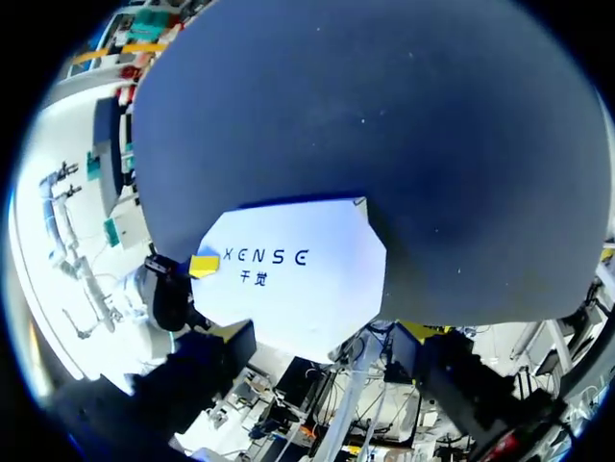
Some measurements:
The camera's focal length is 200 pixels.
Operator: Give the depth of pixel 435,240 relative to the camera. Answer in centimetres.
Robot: About 20.5 centimetres
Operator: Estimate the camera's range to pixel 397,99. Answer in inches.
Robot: About 6.2 inches
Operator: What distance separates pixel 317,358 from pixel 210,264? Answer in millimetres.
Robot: About 178 millimetres
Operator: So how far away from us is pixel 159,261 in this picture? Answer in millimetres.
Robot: About 230 millimetres
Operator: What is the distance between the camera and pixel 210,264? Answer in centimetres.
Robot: About 23.5 centimetres
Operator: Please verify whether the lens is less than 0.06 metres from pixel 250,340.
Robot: No
